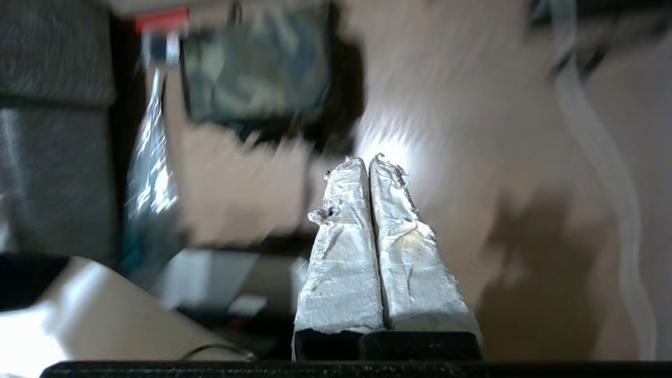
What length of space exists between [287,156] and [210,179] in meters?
0.23

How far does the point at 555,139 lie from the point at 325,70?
1.513ft

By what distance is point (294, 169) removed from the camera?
2.671 feet

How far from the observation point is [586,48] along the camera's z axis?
2.025 feet

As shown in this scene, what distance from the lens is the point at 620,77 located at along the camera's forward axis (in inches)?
24.03

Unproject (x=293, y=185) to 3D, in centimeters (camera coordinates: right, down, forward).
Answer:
(-10.7, -1.5, 81.9)

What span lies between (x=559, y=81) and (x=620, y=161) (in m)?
0.18

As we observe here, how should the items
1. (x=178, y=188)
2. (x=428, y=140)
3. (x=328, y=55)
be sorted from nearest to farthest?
(x=328, y=55) → (x=428, y=140) → (x=178, y=188)

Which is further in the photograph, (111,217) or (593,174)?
(111,217)

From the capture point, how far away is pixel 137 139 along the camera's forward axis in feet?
3.02

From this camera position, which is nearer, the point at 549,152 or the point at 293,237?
the point at 549,152

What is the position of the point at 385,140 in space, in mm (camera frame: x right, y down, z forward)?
(106, -113, 747)

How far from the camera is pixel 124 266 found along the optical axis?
0.87m

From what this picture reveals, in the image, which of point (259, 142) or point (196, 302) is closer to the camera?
point (196, 302)

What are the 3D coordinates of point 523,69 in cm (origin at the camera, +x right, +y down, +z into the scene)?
(36.5, -24.1, 65.9)

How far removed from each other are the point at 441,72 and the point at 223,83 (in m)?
0.44

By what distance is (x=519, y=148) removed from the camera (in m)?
0.67

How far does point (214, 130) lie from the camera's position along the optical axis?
0.87m

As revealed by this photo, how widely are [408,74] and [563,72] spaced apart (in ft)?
0.95

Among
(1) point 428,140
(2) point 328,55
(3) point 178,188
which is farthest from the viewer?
(3) point 178,188

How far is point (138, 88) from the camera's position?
0.92m

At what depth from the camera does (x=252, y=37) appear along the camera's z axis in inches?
24.89

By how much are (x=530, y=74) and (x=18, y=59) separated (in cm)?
97.7
